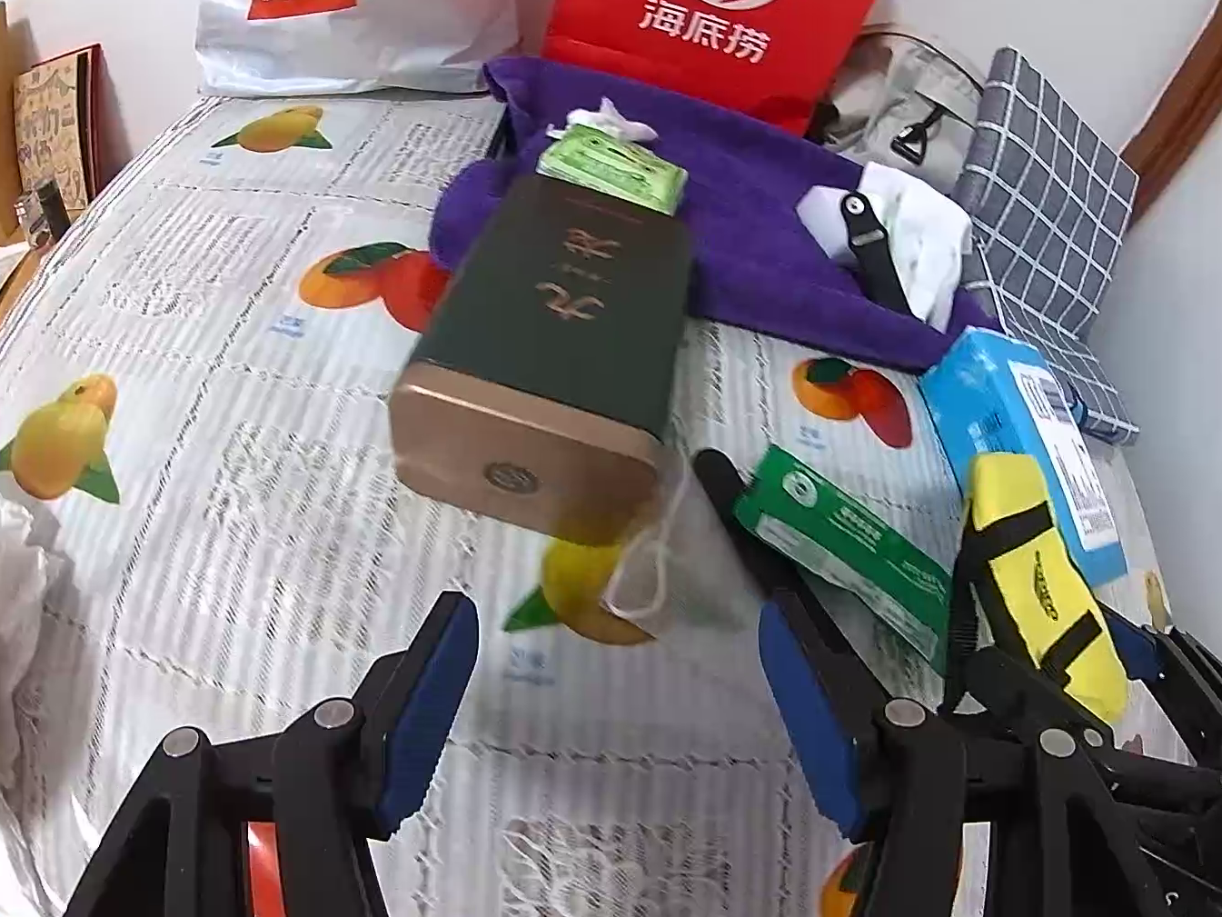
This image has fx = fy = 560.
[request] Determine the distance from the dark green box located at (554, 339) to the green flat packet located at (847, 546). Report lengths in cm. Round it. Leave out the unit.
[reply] 14
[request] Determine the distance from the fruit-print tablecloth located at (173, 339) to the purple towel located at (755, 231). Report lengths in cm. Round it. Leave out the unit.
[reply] 33
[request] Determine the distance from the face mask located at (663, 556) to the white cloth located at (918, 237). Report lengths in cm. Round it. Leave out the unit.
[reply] 27
